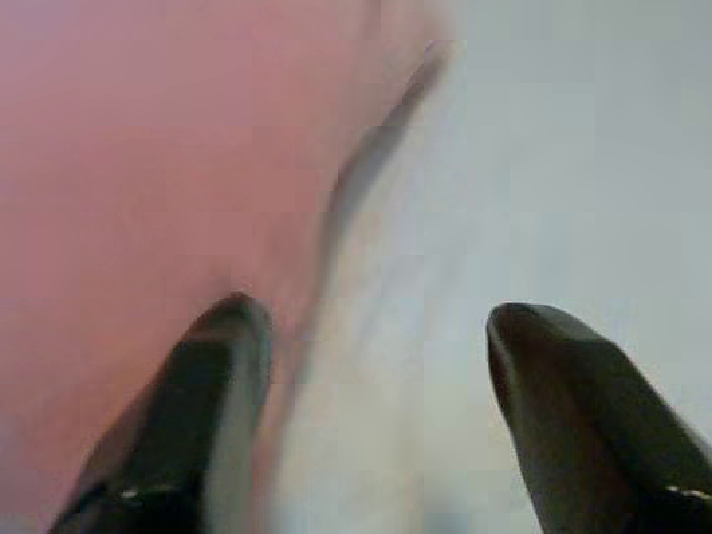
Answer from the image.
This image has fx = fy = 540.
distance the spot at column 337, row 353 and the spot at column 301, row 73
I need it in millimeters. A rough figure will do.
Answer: Approx. 100mm
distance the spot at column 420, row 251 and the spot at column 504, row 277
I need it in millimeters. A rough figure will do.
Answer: Approx. 37mm
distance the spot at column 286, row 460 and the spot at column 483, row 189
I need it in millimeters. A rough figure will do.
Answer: Approx. 166mm
